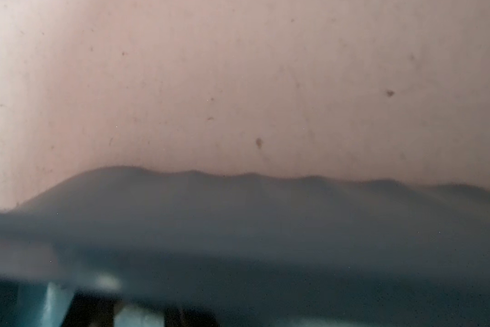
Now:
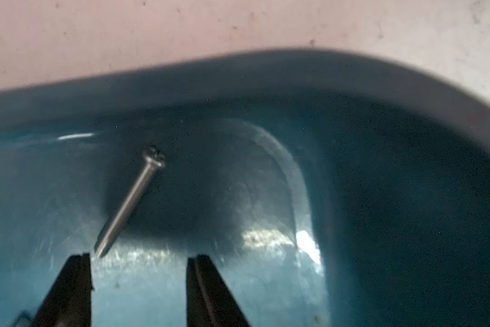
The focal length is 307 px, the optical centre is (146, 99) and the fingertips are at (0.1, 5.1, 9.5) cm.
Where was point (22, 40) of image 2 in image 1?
[467, 85]
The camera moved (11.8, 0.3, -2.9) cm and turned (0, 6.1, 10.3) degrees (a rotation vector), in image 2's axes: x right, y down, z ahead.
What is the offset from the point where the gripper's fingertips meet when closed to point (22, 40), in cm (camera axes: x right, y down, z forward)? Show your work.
Same point in image 1: (467, 85)
Lens distortion: small
Corrected for the turn = (467, 85) rotated by (0, -6.1, -10.3) degrees = (399, 37)
Shift in x = 399 − 22 = 377 px
Pixels from centre = 399 − 146 = 253 px
Depth = (focal length × move right − pixels from centre × move ahead) / shift = (307 × 11.8 − 253 × (-2.9)) / 377 = (3622.6 − (-733.7)) / 377 = 4356.3 / 377 = 11.6 cm
Right of the camera ≈ -4.6 cm
Down from the camera ≈ -2.0 cm
From the fingertips = (right, down, depth) − fingertips = (-4.6, -2.0, 11.6) − (0.1, 5.1, 9.5) = (-4.7, -7.1, 2.1) cm
Would closing now pinch that exact spot? no
